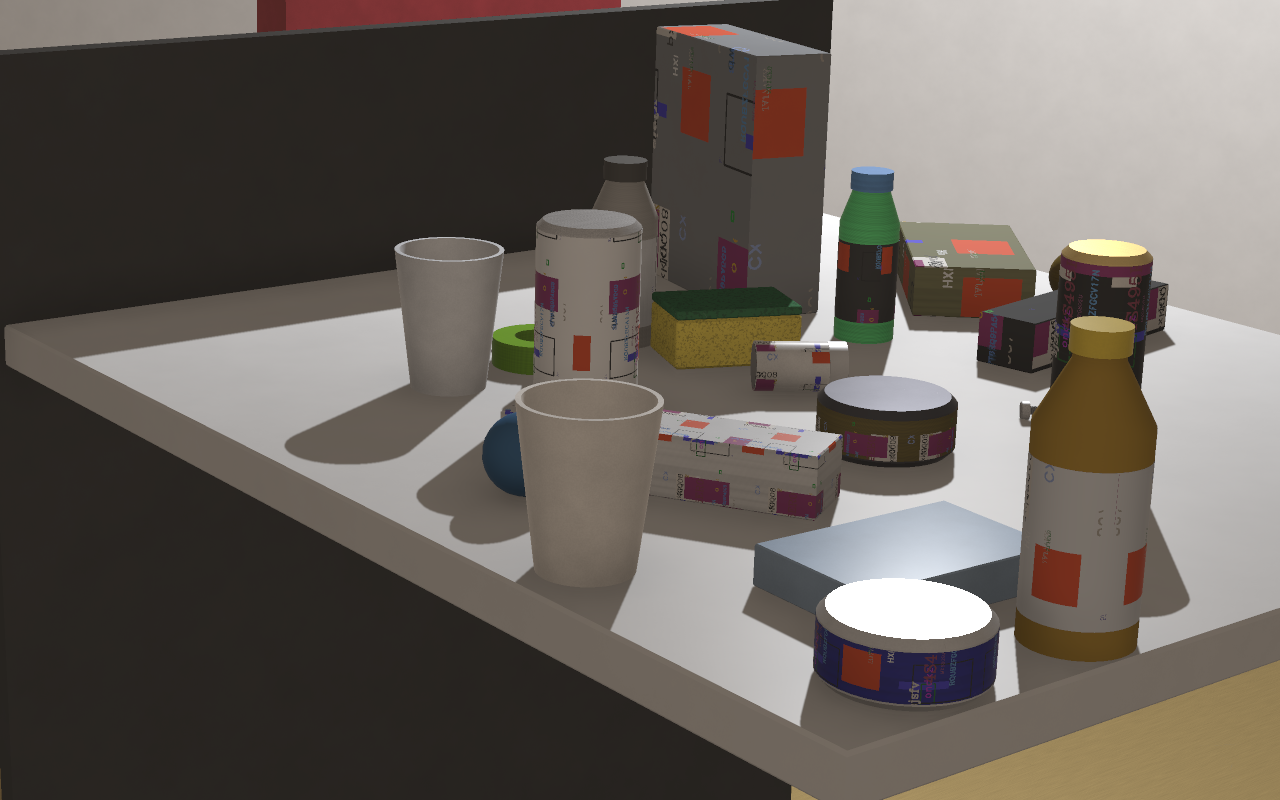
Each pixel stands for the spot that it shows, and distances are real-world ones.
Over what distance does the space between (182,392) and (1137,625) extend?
0.66m

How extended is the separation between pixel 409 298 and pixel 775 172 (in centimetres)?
33.5

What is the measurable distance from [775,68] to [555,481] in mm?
595

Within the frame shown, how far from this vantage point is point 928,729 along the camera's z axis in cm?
107.2

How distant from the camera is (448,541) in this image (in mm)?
1283

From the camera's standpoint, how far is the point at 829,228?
2.07 meters

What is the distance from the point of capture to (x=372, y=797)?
1988 millimetres

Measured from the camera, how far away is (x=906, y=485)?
1398 millimetres

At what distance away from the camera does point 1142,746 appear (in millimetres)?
2777

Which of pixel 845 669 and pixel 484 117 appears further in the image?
pixel 484 117

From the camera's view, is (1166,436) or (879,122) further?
(879,122)

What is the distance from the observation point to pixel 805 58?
172.1 cm

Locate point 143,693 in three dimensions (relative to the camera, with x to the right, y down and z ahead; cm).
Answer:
(-37.6, 22.3, 182.4)

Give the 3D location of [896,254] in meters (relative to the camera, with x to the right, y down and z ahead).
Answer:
(0.181, -0.103, 1.696)

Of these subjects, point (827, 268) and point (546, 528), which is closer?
point (546, 528)

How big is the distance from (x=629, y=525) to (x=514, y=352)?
0.40 m

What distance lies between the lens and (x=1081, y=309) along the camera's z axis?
4.582 feet
